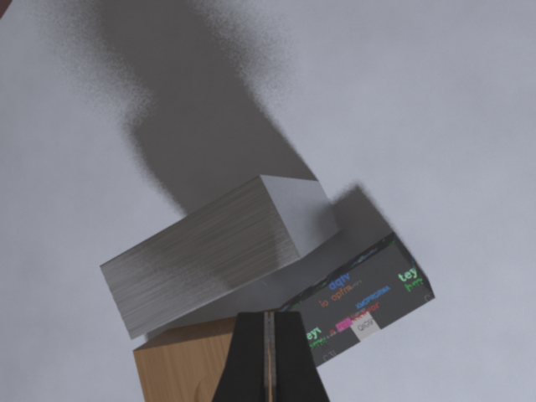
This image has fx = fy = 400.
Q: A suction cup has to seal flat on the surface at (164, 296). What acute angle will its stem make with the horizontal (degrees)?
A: 90°
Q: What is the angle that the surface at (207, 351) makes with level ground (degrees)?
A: 0°
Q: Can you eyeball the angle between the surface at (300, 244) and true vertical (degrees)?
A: 0°
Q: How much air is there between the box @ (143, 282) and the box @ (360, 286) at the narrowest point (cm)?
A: 2 cm
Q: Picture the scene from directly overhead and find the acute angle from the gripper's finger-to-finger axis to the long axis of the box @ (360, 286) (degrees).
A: 35°
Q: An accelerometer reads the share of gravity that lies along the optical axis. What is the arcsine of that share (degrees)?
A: 72°
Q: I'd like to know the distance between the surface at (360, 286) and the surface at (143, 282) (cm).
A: 11 cm
